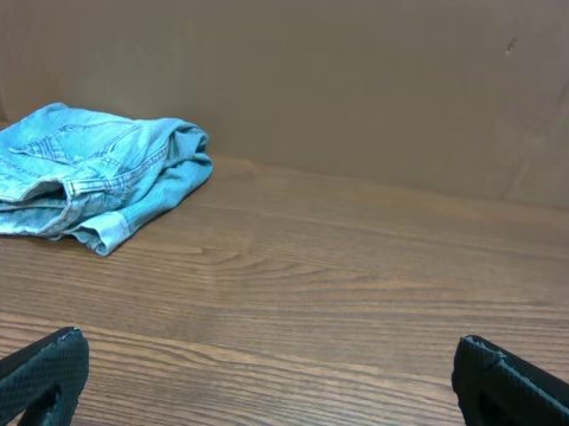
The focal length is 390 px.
- How far ahead of the fingertips is the denim near (78, 173), measured along the gripper's pointing direction?
- 268 millimeters
- What's the left-right separation from the fingertips to the denim near (78, 173)?
- 183 millimeters left
